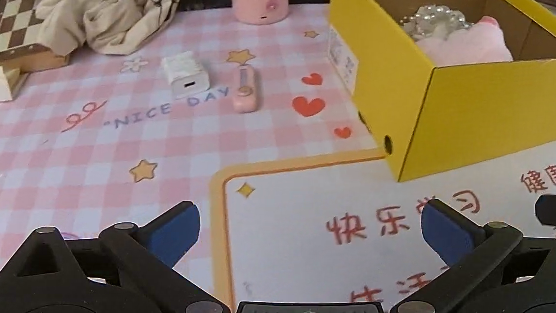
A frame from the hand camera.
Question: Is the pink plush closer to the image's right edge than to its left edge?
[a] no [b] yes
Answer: [b]

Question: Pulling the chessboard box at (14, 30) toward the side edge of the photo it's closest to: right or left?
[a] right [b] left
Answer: [b]

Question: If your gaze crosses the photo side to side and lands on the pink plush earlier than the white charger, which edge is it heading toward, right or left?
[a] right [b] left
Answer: [b]

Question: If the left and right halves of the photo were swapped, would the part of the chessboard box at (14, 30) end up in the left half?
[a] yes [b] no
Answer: [b]

